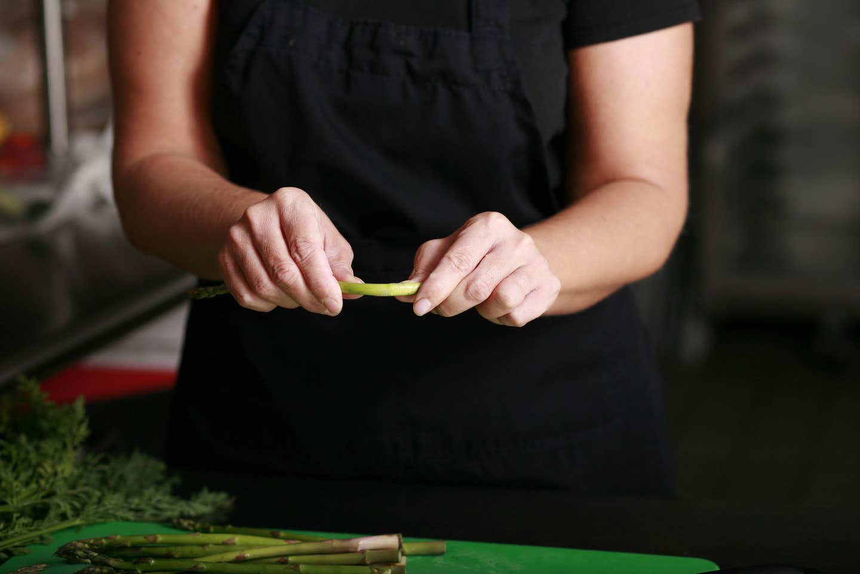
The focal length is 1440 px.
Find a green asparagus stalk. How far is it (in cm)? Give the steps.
Location: (302, 536)
Edges: (173, 523), (444, 552)
Apparent size = √((444 − 173)² + (552 − 523)²) = 273 px
Physical size ≈ 17.6 cm
Distance from the camera = focal length × physical size / apparent size = 1440 × 17.6 / 273 = 92.8 cm
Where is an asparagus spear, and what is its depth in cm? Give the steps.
Location: (242, 552)
Edges: (62, 546), (400, 544)
Apparent size = √((400 − 62)² + (546 − 544)²) = 338 px
Physical size ≈ 21.4 cm
Distance from the camera = focal length × physical size / apparent size = 1440 × 21.4 / 338 = 91.2 cm
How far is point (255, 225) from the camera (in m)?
0.875
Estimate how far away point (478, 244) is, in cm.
86.7
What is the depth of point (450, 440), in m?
1.089
